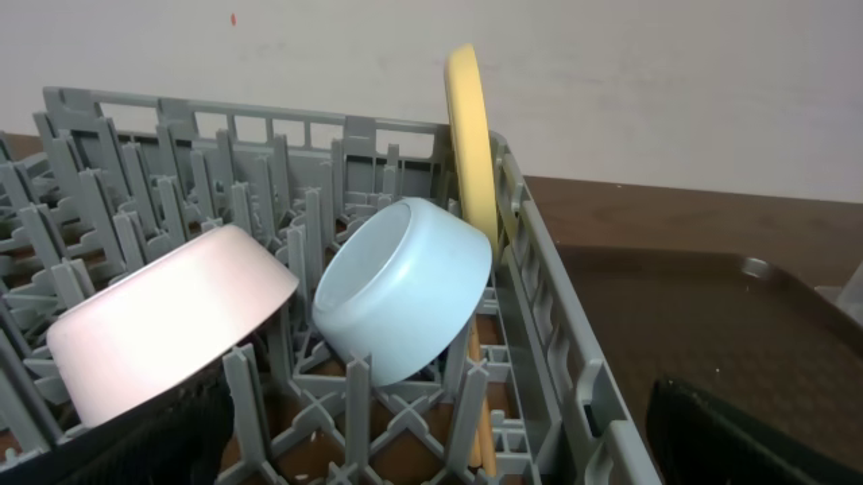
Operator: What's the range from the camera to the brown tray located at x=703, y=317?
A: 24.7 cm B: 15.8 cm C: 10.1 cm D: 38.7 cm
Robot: D: 38.7 cm
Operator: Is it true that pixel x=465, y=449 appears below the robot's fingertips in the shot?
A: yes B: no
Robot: A: yes
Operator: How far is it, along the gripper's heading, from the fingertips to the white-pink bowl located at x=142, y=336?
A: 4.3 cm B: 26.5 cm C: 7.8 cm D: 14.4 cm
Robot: C: 7.8 cm
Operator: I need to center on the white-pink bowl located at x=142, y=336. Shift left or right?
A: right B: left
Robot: B: left
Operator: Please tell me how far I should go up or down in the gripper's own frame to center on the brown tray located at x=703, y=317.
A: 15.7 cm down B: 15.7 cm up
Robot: A: 15.7 cm down
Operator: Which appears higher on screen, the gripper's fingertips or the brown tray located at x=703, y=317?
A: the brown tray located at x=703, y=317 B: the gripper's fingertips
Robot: A: the brown tray located at x=703, y=317
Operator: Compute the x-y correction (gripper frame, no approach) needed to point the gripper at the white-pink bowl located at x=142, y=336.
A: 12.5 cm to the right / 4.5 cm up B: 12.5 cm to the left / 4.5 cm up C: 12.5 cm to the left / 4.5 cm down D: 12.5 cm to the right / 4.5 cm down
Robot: C: 12.5 cm to the left / 4.5 cm down
